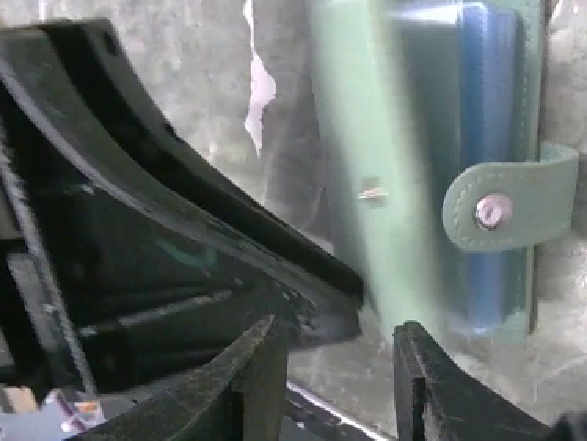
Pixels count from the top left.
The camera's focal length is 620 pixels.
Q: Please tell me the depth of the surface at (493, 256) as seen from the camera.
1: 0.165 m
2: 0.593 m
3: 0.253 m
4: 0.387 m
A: 1
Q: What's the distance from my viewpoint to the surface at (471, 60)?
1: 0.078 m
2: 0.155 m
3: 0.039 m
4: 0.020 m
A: 2
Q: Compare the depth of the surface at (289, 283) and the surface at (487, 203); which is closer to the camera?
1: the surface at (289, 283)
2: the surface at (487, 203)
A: 2
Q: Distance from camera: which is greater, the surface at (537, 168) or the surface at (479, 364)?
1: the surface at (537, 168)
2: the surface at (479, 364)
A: 2
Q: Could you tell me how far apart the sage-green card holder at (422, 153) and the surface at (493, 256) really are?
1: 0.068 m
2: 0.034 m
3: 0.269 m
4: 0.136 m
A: 2
